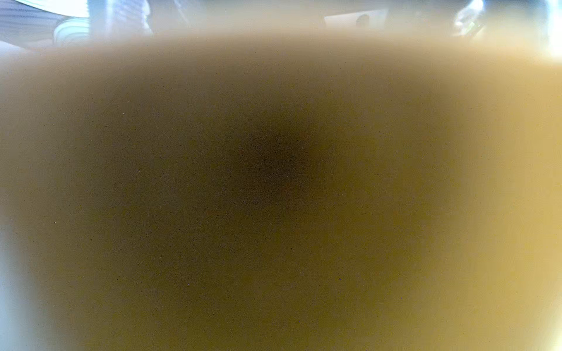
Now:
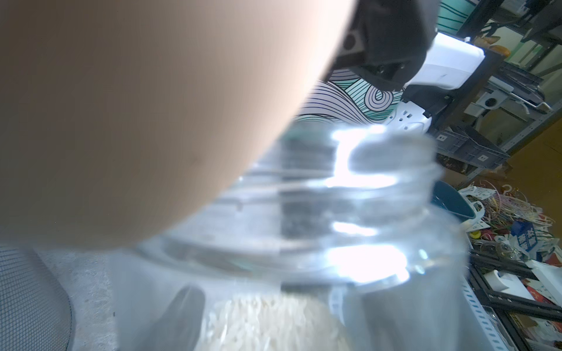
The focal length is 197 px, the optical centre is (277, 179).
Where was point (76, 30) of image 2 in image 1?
moved
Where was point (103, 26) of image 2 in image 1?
moved
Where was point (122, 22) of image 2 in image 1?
moved
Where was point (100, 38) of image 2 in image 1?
moved
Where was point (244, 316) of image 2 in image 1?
moved
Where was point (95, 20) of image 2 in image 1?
moved
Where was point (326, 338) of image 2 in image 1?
moved
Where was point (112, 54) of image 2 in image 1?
moved
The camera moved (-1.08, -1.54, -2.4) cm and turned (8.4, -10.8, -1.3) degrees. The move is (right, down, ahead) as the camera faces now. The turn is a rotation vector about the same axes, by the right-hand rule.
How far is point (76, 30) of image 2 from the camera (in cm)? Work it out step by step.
Match in image 1: it moved, so can't triangulate
Depth by eye ≈ 3.6 cm
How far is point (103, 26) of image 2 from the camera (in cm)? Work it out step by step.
Match in image 1: it moved, so can't triangulate
Depth by eye ≈ 3.7 cm
